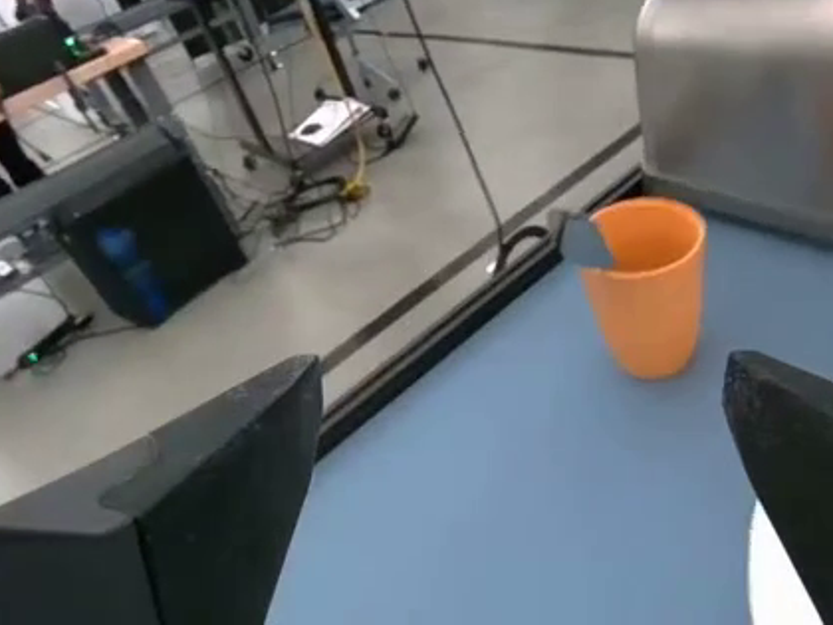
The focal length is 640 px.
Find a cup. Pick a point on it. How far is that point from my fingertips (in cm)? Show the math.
Where the fingertips would meet: at (519, 386), depth ~ 11.0 cm
Cup: at (651, 284), depth ~ 37.4 cm
Ahead = object depth - fingertip depth = 37.4 - 11.0 = 26.4 cm
Right of the fingertips ~ 10.2 cm
Down from the fingertips ~ -1.3 cm
Total distance = sqrt(ahead**2 + right**2 + down**2) = sqrt(26.4**2 + 10.2**2 + (-1.3)**2) = 28.3 cm
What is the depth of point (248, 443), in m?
0.080
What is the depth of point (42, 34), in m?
1.914
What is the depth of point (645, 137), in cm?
56.2
